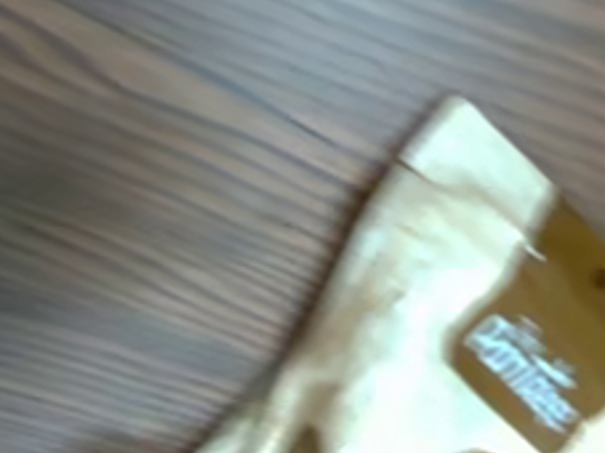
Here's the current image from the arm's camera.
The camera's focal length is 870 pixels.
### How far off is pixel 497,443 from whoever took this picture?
26.5 cm.

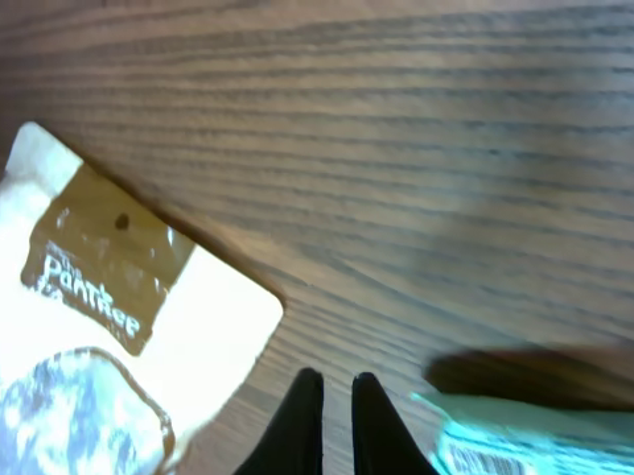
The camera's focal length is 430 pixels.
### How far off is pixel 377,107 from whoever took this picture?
14.2 cm.

